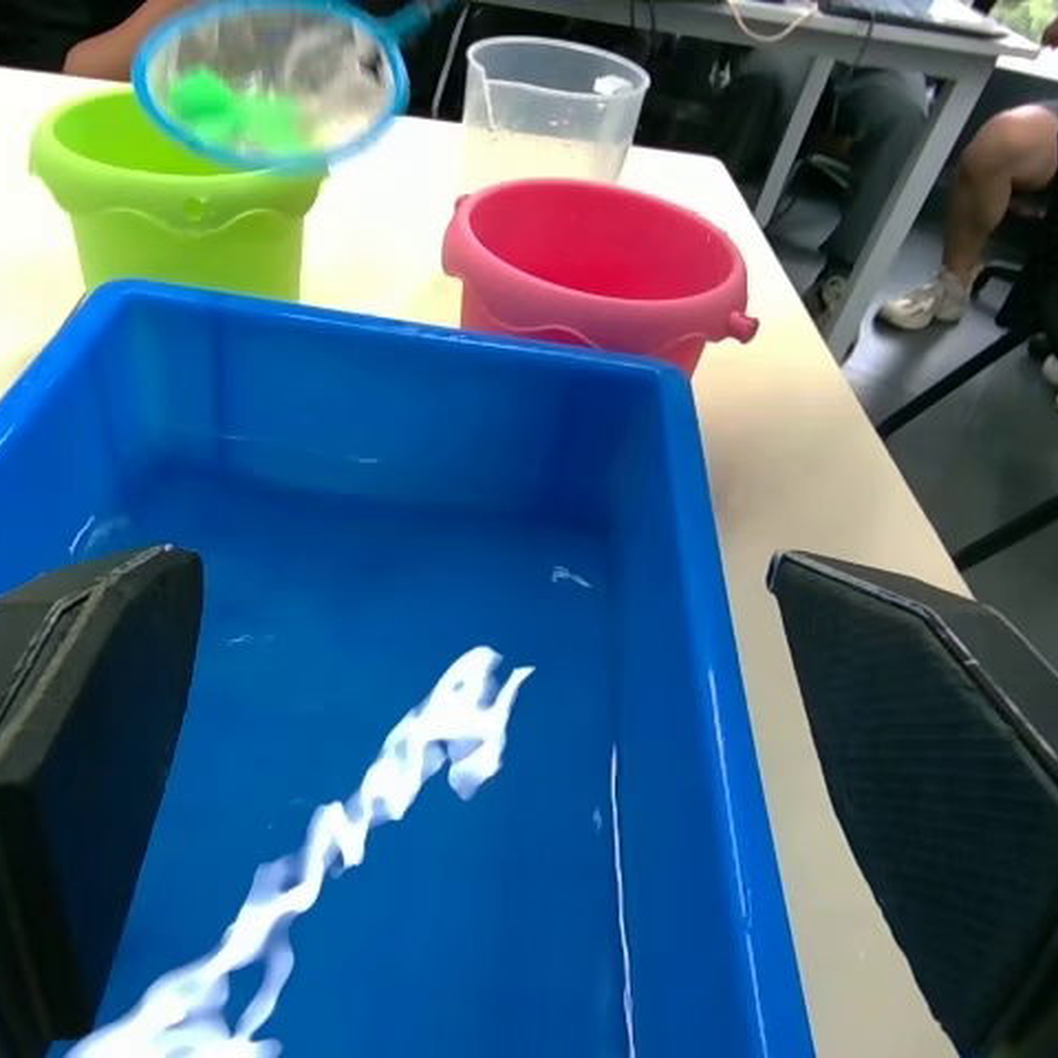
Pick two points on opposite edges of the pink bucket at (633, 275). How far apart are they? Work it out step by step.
Real size ≈ 10.3 cm
Endpoints: (447, 239), (745, 297)
Apparent size = √((745 - 447)² + (297 - 239)²) = 304 px
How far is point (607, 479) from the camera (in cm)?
28.2
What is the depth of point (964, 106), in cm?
107.5
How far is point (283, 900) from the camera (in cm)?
19.0
